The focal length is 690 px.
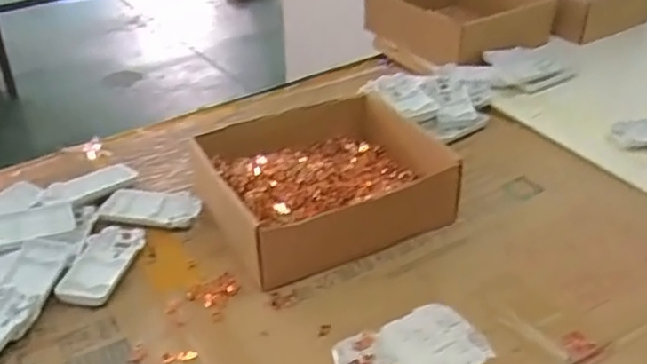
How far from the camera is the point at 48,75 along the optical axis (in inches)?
89.16

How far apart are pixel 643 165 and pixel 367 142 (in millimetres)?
289

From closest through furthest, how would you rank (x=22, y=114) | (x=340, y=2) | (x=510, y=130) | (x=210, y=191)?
(x=210, y=191) < (x=510, y=130) < (x=340, y=2) < (x=22, y=114)

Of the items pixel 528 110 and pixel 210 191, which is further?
pixel 528 110

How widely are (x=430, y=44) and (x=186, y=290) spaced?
0.50m

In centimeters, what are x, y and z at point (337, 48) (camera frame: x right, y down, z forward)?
(2.8, -27.3, 140.0)

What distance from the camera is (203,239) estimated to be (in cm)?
63.6

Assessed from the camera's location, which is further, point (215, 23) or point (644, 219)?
point (215, 23)

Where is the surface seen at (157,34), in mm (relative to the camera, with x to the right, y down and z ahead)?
(-609, -544, 2522)

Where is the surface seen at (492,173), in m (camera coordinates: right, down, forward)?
(0.179, -0.009, 0.725)

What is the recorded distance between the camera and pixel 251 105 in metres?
0.87

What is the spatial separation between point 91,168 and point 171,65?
173.3 centimetres

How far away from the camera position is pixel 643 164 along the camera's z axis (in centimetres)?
71.9

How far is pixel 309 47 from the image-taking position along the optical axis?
1445 millimetres

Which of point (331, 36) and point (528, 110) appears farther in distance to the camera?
point (331, 36)

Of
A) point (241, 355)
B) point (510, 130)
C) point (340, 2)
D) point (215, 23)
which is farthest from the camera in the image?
point (215, 23)

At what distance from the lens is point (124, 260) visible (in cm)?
60.5

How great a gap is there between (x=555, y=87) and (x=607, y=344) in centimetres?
39.8

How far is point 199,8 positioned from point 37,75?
748 mm

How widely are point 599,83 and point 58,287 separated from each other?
2.152ft

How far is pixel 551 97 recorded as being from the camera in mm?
829

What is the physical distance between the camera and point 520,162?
73.9 cm

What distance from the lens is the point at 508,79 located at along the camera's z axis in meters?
0.85
